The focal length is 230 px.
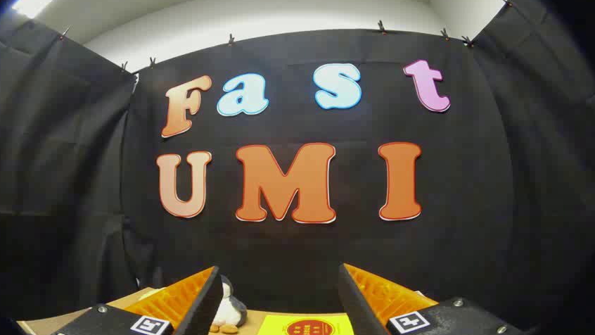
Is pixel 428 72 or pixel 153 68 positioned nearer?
pixel 428 72

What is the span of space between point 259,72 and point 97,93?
99.2 centimetres

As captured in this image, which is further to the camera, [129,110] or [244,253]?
[129,110]

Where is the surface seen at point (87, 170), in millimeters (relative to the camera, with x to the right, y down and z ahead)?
(-1053, 6, 809)

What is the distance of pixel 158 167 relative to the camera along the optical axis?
97.4cm

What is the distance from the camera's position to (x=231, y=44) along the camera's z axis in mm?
1037

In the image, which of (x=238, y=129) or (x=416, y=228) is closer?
(x=416, y=228)

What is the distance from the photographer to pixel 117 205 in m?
0.932

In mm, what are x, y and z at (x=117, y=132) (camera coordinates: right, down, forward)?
(-1044, -248, 1037)

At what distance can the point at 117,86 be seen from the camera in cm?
105.1

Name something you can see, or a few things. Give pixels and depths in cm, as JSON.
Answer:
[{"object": "small plush penguin", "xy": [228, 314], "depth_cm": 49.6}]

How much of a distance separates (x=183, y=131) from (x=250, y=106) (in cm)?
35.8

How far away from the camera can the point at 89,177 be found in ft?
2.675

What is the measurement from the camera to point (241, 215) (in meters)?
0.821

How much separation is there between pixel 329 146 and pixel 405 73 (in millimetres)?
489

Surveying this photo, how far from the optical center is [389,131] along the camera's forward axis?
76.9 cm

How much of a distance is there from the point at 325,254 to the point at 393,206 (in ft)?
0.957

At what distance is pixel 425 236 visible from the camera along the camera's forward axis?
2.208ft
